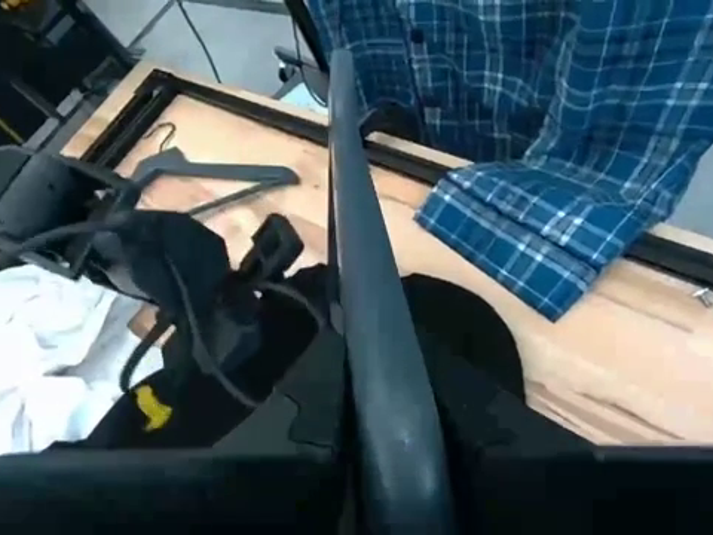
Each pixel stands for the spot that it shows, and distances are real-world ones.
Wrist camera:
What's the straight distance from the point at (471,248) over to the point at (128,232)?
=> 30.0 cm.
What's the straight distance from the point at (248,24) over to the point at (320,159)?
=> 196.1 cm.
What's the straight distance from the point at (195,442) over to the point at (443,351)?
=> 40.9 cm.
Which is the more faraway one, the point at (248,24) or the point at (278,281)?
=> The point at (248,24).
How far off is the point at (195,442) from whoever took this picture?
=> 43.4 cm.
